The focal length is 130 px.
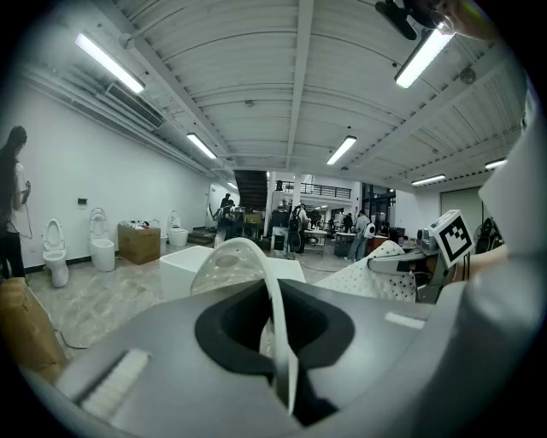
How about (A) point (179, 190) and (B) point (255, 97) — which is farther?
(A) point (179, 190)

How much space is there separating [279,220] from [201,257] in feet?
10.173

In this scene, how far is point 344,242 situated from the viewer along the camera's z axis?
401.1cm

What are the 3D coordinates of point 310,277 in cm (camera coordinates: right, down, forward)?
(85.5, 132.0, 251.5)

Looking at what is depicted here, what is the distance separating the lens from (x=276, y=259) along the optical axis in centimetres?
163.2

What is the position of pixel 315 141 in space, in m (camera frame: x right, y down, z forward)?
(1.075, -1.757, 2.713)

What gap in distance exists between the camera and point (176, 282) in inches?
40.64

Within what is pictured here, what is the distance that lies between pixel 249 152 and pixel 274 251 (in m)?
3.060

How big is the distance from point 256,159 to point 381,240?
5.112 meters

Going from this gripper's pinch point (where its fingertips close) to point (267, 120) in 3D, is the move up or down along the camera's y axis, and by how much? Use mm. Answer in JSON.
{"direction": "up", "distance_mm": 1906}

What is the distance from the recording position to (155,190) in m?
2.732

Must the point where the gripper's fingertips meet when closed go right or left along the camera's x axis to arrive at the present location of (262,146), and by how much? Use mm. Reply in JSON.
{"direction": "left", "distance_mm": 214}

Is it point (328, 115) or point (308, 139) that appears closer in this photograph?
point (328, 115)

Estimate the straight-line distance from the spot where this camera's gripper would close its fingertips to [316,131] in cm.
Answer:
302.8

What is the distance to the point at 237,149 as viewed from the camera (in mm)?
3472

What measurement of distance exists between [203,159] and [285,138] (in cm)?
290.3

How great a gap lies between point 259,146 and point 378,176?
441.7 cm

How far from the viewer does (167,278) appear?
1.046 meters

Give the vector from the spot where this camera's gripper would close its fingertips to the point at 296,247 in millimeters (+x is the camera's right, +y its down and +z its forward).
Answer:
(625, 737, 2973)

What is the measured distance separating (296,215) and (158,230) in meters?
3.088

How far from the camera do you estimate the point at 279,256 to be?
3.583 meters

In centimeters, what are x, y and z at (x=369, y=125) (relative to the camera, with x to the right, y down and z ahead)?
(183.8, -167.6, 173.7)

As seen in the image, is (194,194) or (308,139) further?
(194,194)

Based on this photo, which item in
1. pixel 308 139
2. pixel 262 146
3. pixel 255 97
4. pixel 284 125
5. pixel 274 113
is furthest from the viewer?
pixel 262 146

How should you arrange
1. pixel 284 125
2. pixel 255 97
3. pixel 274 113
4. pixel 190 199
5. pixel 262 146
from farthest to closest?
pixel 190 199
pixel 262 146
pixel 284 125
pixel 274 113
pixel 255 97

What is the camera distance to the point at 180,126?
220.3 cm

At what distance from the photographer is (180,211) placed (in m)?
3.817
